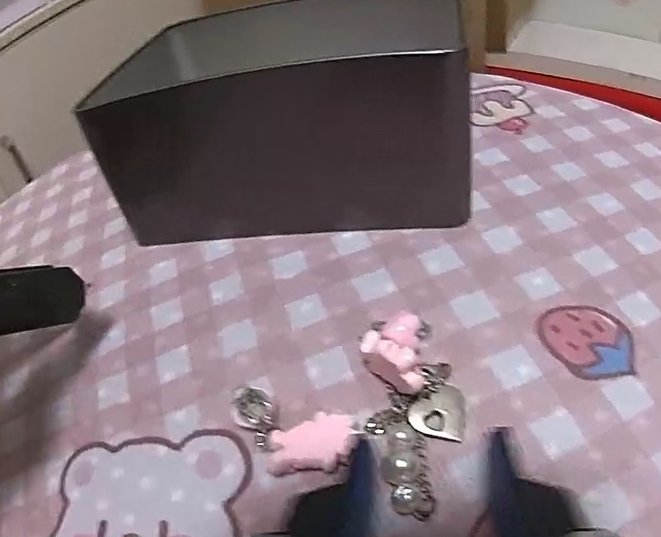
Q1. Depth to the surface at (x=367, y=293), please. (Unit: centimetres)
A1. 16.7 cm

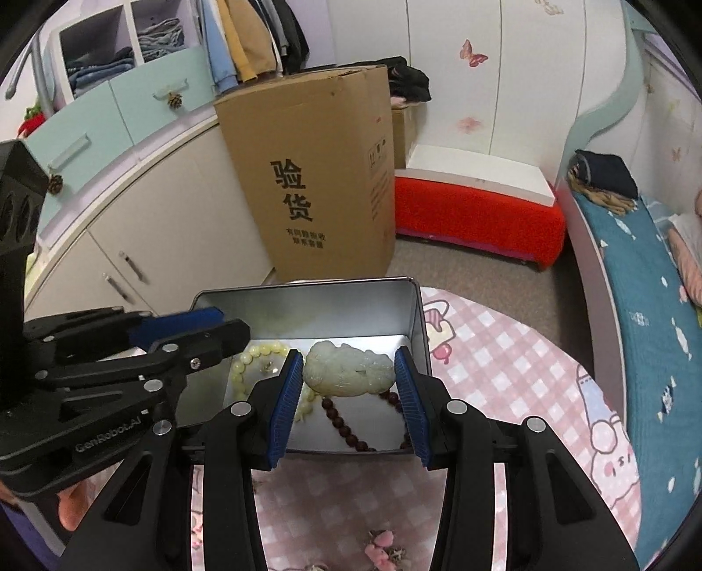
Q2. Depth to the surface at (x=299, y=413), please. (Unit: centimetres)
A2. 17.1 cm

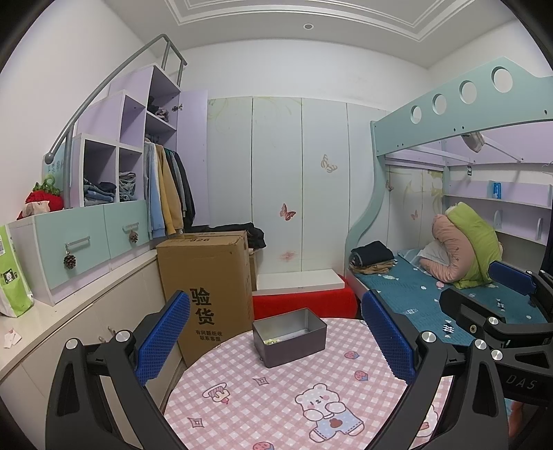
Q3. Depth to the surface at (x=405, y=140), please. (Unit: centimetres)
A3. 115.9 cm

